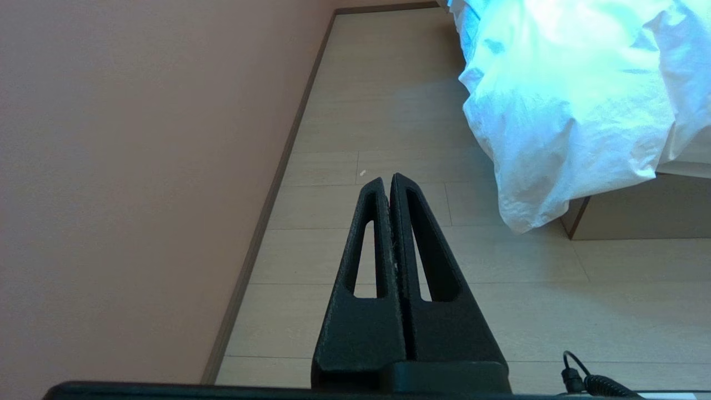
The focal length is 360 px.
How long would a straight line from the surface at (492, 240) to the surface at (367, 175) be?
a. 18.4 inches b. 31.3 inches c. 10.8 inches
a. 18.4 inches
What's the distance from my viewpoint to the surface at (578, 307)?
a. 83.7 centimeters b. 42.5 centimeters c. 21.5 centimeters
a. 83.7 centimeters
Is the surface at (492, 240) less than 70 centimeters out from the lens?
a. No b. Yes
a. No
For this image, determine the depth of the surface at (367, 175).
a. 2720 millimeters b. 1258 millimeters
b. 1258 millimeters
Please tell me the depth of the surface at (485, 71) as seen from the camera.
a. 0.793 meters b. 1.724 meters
a. 0.793 meters
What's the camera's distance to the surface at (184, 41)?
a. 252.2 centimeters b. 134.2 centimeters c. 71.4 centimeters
c. 71.4 centimeters
